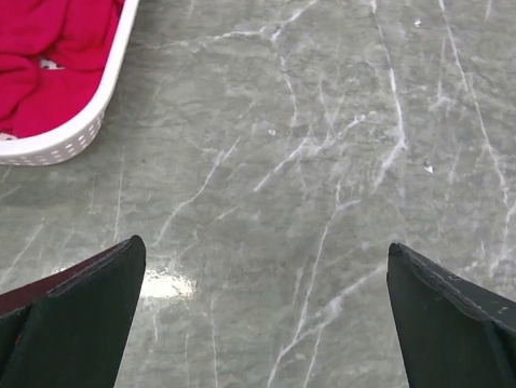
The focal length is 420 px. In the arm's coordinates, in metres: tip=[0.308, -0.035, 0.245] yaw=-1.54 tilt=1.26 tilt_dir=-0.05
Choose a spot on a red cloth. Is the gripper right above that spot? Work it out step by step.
Red cloth: pixel (22, 0)
Where the gripper would land: (208, 315)
Gap right in the image ≈ -0.192 m
Gap up in the image ≈ 0.267 m
Image right, in the arm's axes = (cos(yaw), sin(yaw)) = (cos(-1.54), sin(-1.54)) = (0.031, -1.000)
Image up, in the arm's axes = (-sin(yaw), cos(yaw)) = (1.000, 0.031)
Move = gap right × image right + gap up × image up = -0.192 × (0.031, -1.000) + 0.267 × (1.000, 0.031) = (0.261, 0.200) m
Goal = tip + move = (0.308, -0.035) + (0.261, 0.200) = (0.569, 0.165) m
Length of the move = √(0.261² + 0.200²) = 0.329 m
Lined up (within 0.02 m)? 0.329 ≥ 0.02, so no
